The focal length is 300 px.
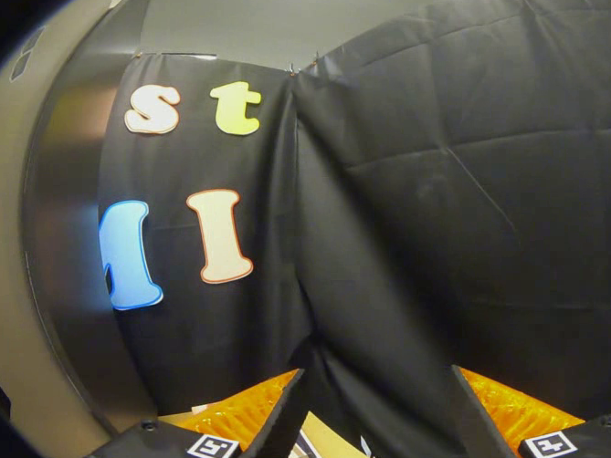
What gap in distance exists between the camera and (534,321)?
39.3 centimetres

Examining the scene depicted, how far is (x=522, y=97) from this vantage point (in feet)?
1.269

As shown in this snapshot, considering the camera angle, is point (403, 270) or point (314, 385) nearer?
point (403, 270)

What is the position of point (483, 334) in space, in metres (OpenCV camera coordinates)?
(0.365, 0.253, 0.487)

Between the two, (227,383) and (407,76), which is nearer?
(407,76)

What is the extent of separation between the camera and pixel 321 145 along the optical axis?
905 millimetres

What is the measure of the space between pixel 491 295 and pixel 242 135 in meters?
0.928

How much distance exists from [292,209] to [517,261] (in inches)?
28.12

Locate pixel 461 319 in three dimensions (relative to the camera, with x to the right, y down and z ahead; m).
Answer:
(0.331, 0.224, 0.532)

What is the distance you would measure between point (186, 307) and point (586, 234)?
0.955 m

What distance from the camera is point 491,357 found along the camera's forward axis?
46.9cm

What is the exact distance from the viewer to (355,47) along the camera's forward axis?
798mm

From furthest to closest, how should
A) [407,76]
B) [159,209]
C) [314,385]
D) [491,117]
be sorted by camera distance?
[314,385], [159,209], [407,76], [491,117]

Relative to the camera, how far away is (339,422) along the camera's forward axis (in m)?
0.847

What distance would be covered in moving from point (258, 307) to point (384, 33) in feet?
3.499

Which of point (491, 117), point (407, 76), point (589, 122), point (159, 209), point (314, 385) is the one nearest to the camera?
point (589, 122)

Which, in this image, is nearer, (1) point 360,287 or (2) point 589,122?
(2) point 589,122

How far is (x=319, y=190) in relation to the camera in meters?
0.896

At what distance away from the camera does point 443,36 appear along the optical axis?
0.523 meters

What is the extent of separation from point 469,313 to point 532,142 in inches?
16.46

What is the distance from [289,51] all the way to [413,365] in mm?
1490

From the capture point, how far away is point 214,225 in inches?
33.61

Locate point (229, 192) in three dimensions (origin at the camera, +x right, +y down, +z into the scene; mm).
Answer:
(-245, -130, 902)
